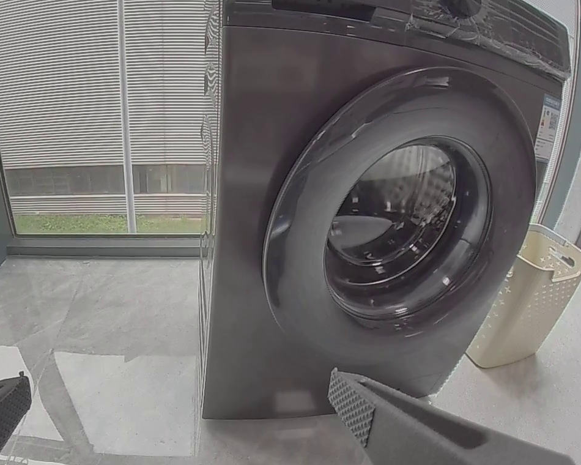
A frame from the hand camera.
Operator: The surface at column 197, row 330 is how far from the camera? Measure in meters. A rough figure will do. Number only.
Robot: 0.86
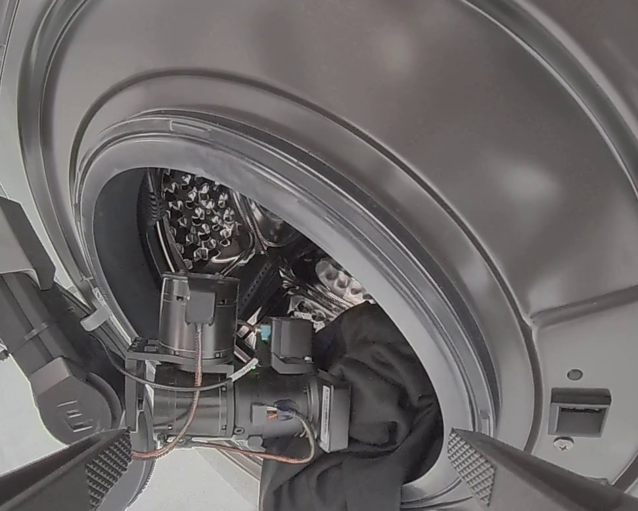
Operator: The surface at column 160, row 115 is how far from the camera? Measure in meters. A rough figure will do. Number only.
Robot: 0.12
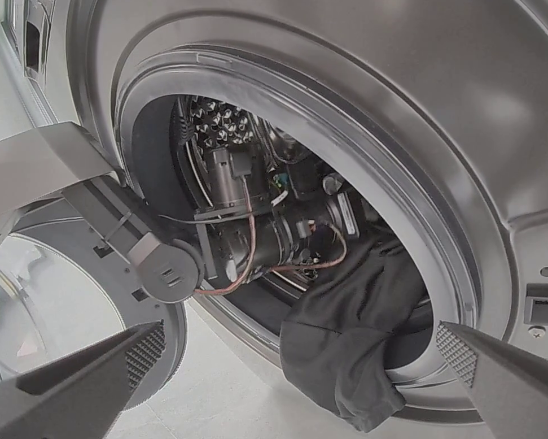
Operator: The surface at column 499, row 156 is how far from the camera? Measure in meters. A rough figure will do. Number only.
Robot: 0.07
